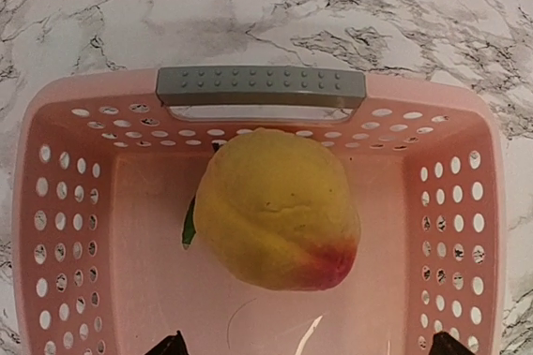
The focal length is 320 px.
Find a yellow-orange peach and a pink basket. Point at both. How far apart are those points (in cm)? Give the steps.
Yellow-orange peach: pixel (274, 211), depth ≈ 11.6 cm
Pink basket: pixel (449, 241), depth ≈ 15.4 cm
Offset in the image plane ≈ 8.9 cm
Depth offset = 15.4 − 11.6 = 3.8 cm
Distance = √(offset in the image plane² + depth offset²) = √(8.9² + 3.8²) = 9.7 cm
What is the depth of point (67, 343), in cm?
11.3
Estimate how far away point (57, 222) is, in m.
0.118
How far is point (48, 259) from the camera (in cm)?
10.9
